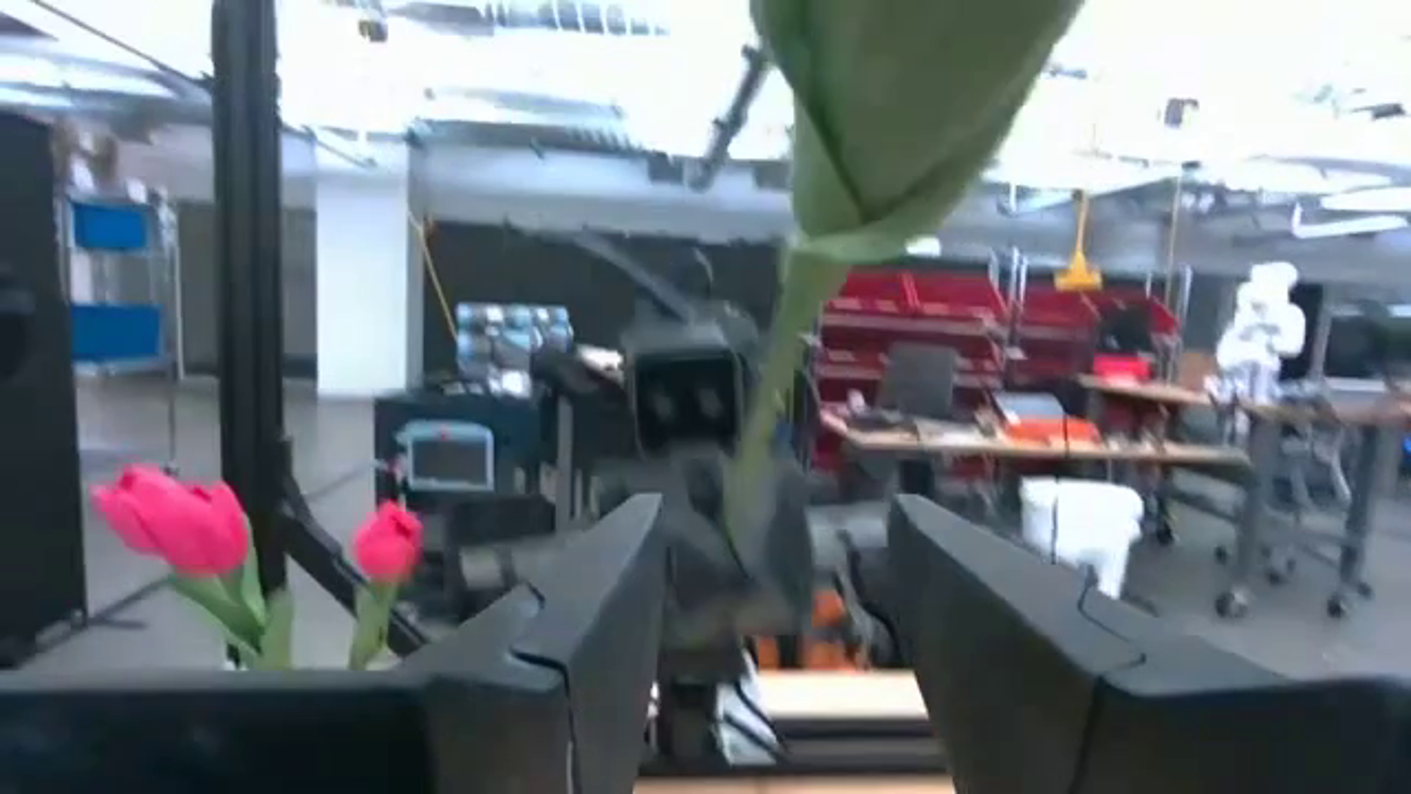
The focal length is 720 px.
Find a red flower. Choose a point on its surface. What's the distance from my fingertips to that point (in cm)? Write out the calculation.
Where the fingertips would meet: pixel (778, 522), depth ≈ 10.9 cm
Red flower: pixel (179, 521), depth ≈ 33.5 cm
Forward = object depth − fingertip depth = 33.5 − 10.9 = 22.6 cm
Right of the fingertips ≈ -26.2 cm
Down from the fingertips ≈ 3.9 cm
Straight-line distance = √(forward² + right² + down²) = √(22.6² + (-26.2)² + 3.9²) = 34.8 cm
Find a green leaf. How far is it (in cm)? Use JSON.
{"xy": [276, 640], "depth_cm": 39.4}
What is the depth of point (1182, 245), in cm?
466.5
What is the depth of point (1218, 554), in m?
4.033
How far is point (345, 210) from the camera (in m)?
4.615
